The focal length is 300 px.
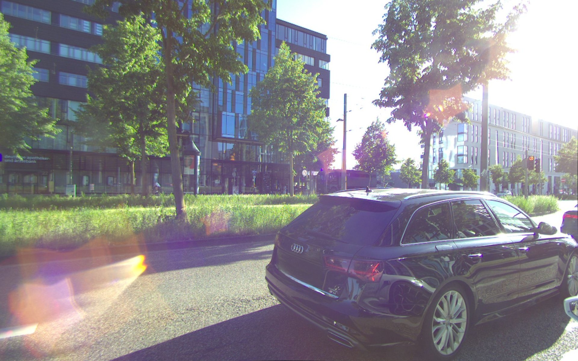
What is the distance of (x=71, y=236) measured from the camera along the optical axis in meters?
5.88

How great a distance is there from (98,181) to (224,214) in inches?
1449

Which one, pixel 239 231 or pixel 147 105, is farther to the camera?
pixel 147 105

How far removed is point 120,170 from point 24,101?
15.7 meters

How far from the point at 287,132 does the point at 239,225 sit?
50.0 feet

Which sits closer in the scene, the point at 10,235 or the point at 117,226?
the point at 10,235

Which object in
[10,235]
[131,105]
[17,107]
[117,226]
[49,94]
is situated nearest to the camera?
[10,235]

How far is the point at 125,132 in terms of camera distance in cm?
2564

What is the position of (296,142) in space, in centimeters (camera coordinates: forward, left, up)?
(2201, -36, 287)

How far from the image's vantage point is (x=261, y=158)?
52.1m

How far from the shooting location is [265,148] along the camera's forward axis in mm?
50676

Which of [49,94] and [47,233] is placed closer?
[47,233]

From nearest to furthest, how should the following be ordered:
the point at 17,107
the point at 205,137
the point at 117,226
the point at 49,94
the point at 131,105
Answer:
the point at 117,226, the point at 131,105, the point at 17,107, the point at 49,94, the point at 205,137

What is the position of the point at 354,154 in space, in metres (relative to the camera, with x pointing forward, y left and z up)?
(44.01, -9.33, 4.04)

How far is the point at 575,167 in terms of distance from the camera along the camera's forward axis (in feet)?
170

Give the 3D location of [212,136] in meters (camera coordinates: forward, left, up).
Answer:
(44.40, 11.73, 6.69)

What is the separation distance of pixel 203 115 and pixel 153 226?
42.0 m

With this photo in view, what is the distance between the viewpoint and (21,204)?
12932mm

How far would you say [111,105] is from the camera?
52.7 ft

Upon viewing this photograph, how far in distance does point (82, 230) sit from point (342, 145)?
21.1 metres

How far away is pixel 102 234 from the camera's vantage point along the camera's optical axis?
241 inches

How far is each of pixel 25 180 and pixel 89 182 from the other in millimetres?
7495

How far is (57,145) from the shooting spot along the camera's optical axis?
35.3 m
